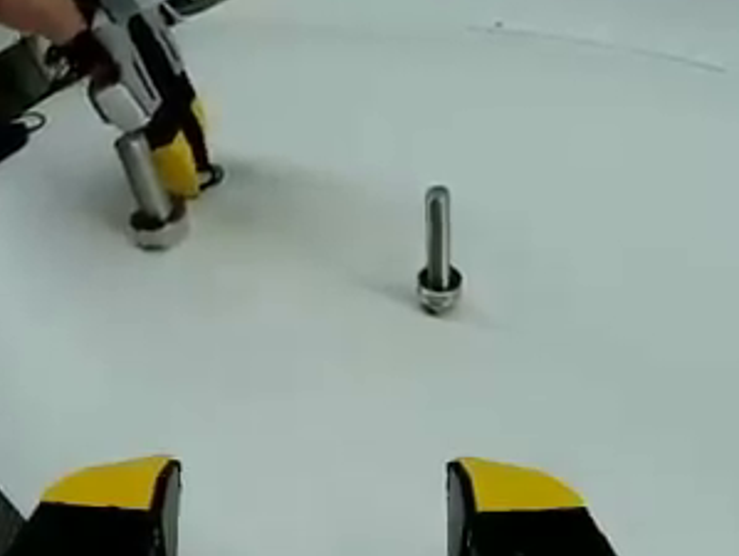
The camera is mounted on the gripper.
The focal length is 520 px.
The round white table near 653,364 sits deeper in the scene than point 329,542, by 0.037 meters.
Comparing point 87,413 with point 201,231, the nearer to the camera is point 87,413.
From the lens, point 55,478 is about 0.183 meters away.
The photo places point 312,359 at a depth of 0.224 meters.
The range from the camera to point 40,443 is 0.195 meters.
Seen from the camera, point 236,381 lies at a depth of 0.218 meters.
